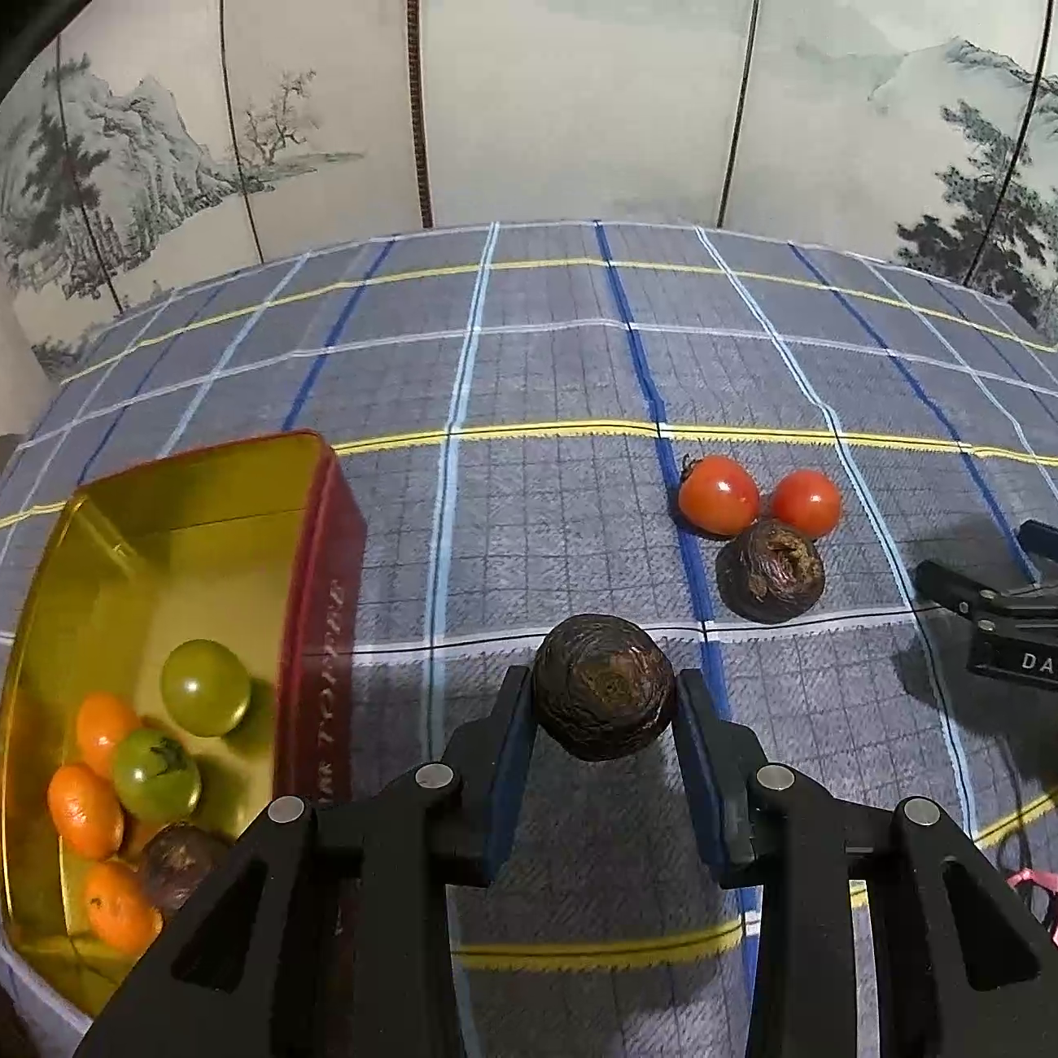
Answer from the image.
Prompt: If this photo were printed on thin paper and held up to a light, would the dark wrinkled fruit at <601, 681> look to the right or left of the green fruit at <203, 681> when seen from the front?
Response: right

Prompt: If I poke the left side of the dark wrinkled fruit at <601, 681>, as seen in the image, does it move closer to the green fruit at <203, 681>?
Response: no

